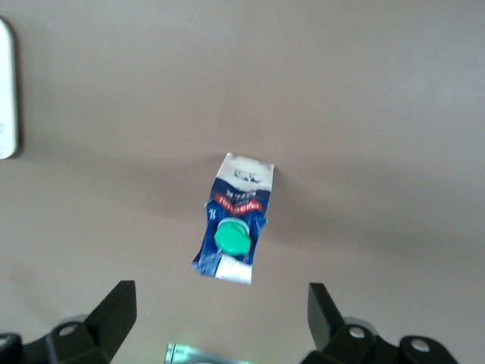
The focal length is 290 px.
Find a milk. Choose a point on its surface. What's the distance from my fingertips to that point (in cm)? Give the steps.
Where the fingertips would meet: pixel (225, 290), depth ≈ 16.4 cm
Milk: pixel (236, 227), depth ≈ 26.6 cm
Forward = object depth - fingertip depth = 26.6 - 16.4 = 10.2 cm
Right of the fingertips ≈ 0.3 cm
Down from the fingertips ≈ -1.9 cm
Total distance = √(forward² + right² + down²) = √(10.2² + 0.3² + (-1.9)²) = 10.4 cm
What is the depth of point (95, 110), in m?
0.447
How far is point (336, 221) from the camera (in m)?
0.469
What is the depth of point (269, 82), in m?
0.409
